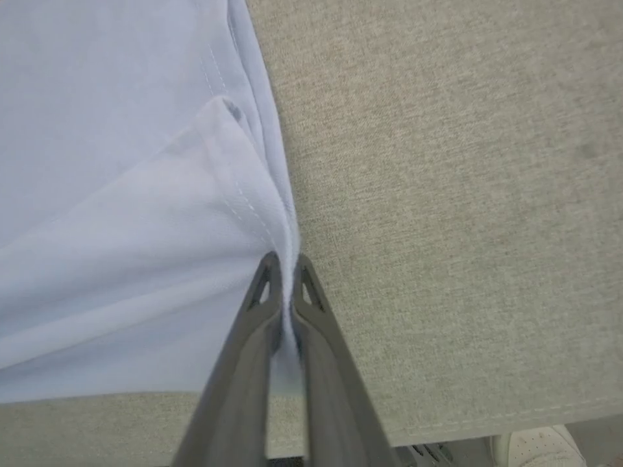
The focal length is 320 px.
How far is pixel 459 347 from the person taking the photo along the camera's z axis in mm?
130

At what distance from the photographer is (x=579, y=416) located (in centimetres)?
12.4

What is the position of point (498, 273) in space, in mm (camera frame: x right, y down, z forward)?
(70, 15, 128)

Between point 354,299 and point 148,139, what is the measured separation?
12.5 centimetres

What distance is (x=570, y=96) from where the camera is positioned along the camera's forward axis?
0.425 feet

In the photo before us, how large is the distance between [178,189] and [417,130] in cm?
10.4

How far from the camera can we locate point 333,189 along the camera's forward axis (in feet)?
0.45

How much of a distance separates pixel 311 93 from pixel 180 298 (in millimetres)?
110

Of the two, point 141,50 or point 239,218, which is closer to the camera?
point 239,218

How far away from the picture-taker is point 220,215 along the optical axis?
0.13m

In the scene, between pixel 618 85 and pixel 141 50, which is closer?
pixel 618 85

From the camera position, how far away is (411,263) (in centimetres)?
13.3

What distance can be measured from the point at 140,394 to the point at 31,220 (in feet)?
0.37

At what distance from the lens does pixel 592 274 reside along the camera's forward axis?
0.12m

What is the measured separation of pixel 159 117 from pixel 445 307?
6.09 inches

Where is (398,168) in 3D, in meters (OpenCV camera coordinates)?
(0.035, -0.026, 0.135)

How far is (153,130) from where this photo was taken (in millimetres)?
151

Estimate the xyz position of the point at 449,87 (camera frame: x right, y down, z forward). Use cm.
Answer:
(5.5, -5.9, 13.5)

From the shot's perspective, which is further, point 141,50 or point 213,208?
point 141,50

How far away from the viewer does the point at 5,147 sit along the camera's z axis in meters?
0.17

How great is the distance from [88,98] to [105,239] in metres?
0.08
